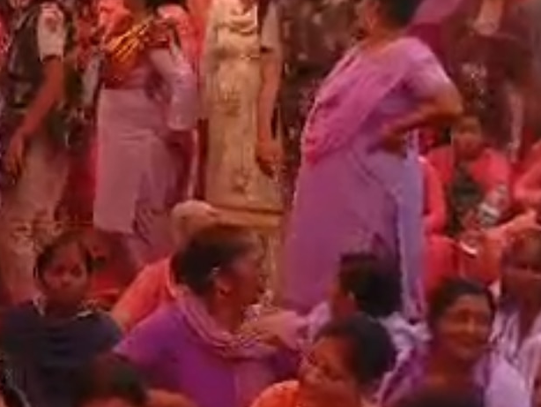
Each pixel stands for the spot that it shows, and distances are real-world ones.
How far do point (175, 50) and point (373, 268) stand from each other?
2.57 m

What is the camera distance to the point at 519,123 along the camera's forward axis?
975 cm

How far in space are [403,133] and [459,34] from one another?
334cm

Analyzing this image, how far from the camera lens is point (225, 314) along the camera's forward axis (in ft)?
18.9

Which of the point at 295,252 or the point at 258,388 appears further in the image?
the point at 295,252

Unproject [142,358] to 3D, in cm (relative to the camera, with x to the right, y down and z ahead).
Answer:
(-30, 36, 573)

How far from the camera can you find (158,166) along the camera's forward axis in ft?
28.2

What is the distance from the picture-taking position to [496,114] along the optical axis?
378 inches

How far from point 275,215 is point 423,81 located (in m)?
2.47

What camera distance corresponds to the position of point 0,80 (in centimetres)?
785

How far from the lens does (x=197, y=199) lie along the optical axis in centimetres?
886

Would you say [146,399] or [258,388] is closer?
[146,399]

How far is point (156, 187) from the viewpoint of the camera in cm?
861

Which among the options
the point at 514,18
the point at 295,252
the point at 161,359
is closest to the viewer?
the point at 161,359

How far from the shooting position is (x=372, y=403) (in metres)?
5.03

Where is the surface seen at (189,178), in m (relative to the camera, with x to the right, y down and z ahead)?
(-0.29, -0.09, 8.88)

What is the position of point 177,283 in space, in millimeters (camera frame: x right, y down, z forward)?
(-216, 186, 5772)

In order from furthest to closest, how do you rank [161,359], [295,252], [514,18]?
[514,18]
[295,252]
[161,359]

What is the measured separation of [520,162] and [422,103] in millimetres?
2084

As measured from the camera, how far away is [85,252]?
18.9 feet

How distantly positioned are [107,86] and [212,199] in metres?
0.73

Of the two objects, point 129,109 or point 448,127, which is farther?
point 129,109

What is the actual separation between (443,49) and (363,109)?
3.12 m
